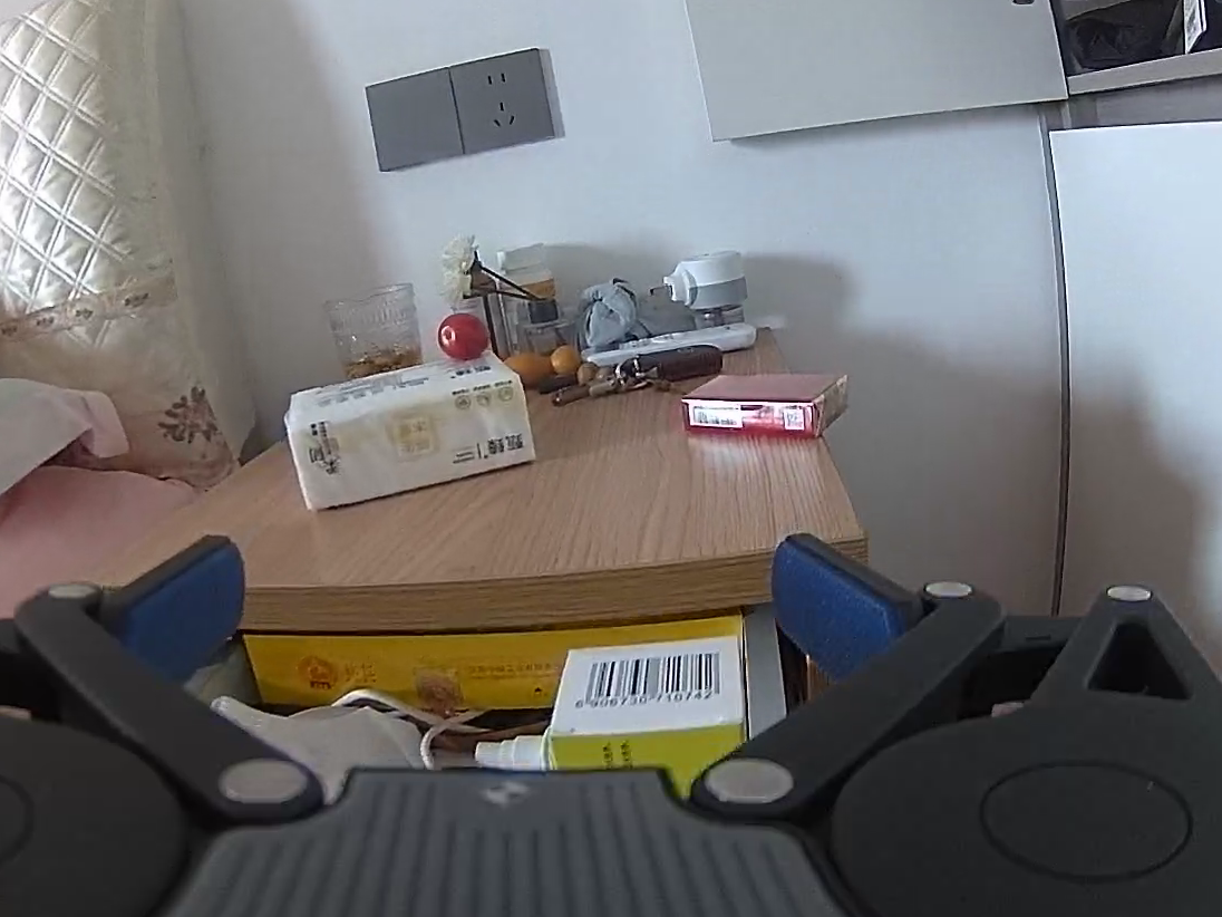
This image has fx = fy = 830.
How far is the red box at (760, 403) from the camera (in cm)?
48.9
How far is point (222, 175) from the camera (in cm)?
82.7
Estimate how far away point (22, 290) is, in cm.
74.1
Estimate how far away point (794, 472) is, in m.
0.390
